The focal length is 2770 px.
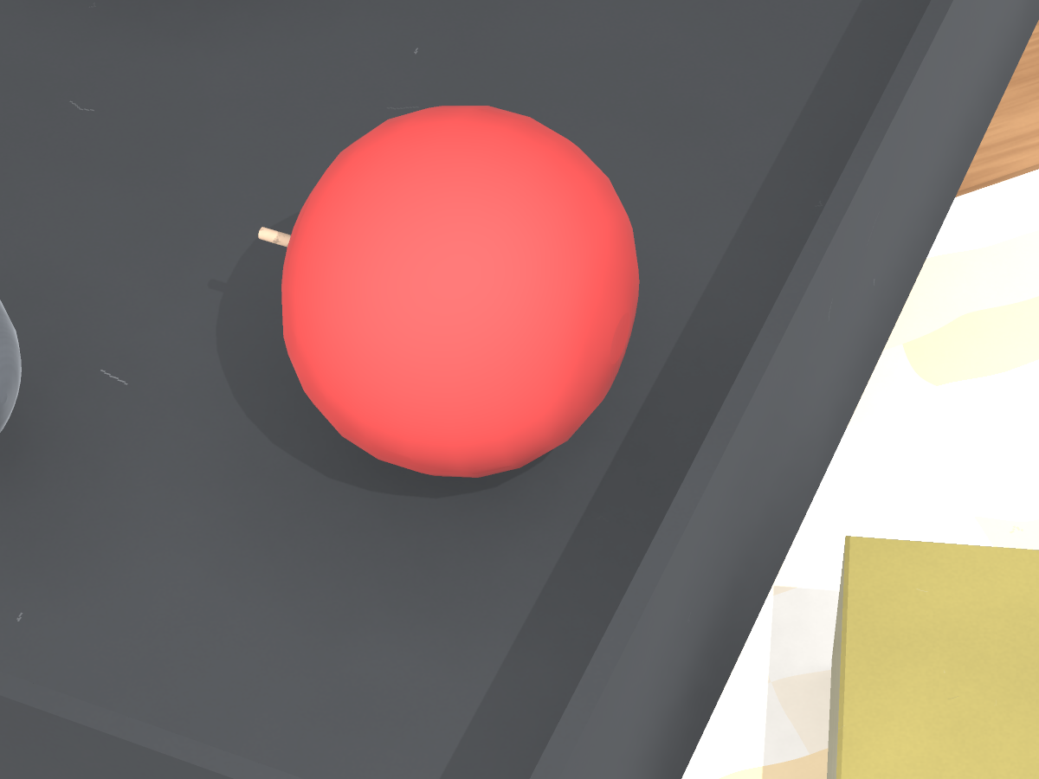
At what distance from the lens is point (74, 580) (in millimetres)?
536

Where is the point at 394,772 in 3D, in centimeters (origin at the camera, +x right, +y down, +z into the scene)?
(-2.3, 7.0, 50.4)

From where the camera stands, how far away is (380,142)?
0.520m

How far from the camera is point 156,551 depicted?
540 mm

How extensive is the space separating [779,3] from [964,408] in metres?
0.130

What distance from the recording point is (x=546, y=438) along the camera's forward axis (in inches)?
20.62

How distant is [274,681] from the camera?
518mm

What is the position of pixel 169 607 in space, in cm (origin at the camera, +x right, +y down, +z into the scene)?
(-6.7, 4.2, 53.1)

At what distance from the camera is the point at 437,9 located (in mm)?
653

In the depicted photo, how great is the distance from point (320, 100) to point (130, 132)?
0.044 metres

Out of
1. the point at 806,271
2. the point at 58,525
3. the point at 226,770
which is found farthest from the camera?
the point at 58,525

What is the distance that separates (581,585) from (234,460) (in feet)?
0.252

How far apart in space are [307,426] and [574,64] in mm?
126

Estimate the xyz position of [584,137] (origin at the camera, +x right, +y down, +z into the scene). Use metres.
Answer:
(0.014, -0.057, 0.622)

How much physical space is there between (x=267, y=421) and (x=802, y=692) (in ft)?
0.405

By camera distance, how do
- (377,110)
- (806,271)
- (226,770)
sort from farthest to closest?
(377,110) > (806,271) > (226,770)

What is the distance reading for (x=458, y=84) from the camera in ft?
2.083

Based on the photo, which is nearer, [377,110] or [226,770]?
[226,770]

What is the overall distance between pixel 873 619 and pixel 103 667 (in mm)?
146

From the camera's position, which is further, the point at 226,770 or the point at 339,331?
the point at 339,331

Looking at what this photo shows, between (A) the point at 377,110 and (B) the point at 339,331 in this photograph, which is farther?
(A) the point at 377,110

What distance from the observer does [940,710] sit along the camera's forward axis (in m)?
0.470

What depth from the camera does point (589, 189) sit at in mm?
519
